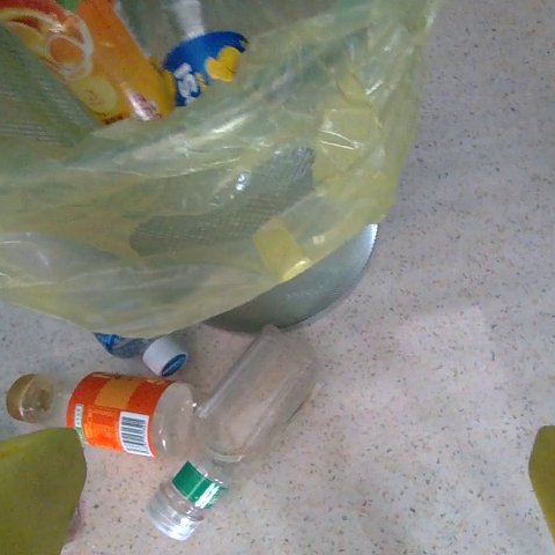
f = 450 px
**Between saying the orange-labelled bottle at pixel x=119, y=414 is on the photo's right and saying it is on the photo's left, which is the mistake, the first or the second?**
The first

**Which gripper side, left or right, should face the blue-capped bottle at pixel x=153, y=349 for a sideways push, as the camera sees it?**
Left

